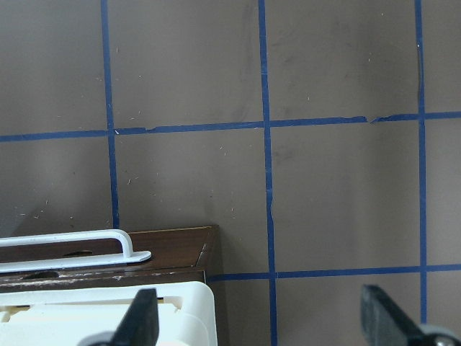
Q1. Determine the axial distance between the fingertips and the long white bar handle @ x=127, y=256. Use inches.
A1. around 7.7 in

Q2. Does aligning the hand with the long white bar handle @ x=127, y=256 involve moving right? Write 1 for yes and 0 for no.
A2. 0

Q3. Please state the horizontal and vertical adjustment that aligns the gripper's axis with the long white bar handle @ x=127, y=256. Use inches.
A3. left 5.0 in, down 2.0 in

